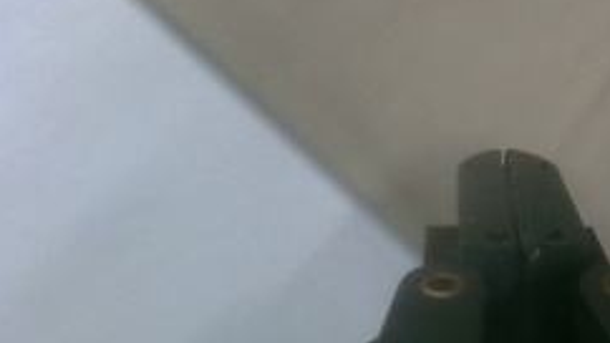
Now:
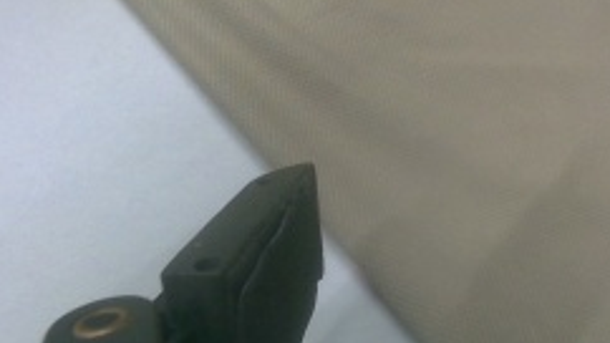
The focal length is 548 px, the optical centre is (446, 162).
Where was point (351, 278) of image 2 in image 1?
[251, 123]
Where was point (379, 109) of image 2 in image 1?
out of view
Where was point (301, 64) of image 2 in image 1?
out of view
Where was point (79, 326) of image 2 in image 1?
on the gripper
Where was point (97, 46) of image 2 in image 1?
out of view
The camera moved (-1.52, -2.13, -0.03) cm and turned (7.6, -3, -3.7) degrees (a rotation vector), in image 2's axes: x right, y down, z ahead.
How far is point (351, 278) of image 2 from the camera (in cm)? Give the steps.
Same point in image 1: (251, 123)
Lens distortion: small
Corrected for the turn = (251, 123) rotated by (-7.6, 3, 3.7) degrees = (284, 184)
Disparity in y = 184 - 278 = -94 px
Pixels from centre = 184 - 162 = 22 px
Depth = (focal length * move down - pixels from centre * move ahead) / disparity = (548 * (-2.13) - 22 * (-0.03)) / (-94) = (-1167.24 - (-0.66)) / (-94) = -1166.58 / (-94) = 12.4 cm
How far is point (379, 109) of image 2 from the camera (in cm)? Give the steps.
Same point in image 1: out of view, so can't triangulate
Estimated depth: about 14.3 cm
